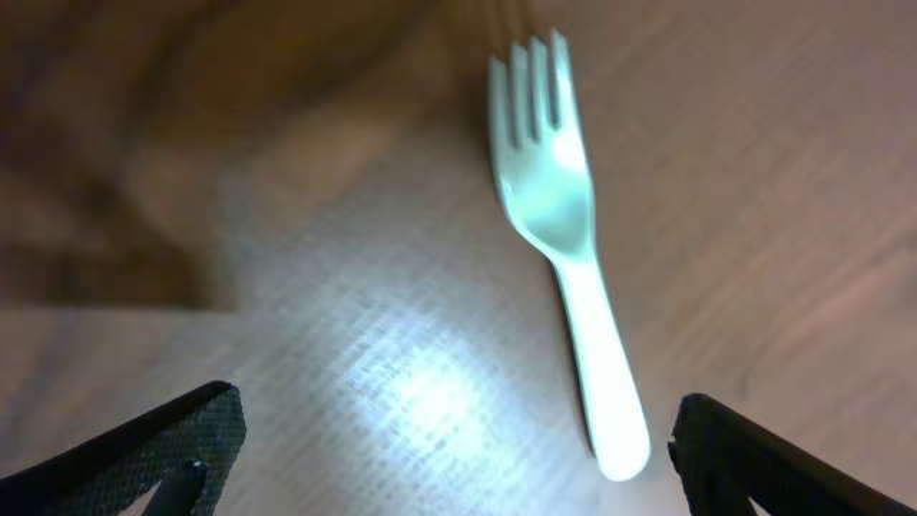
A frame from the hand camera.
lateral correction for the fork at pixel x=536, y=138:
Right.
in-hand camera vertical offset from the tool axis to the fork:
Up by 2 inches.
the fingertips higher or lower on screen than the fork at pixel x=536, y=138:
Lower.
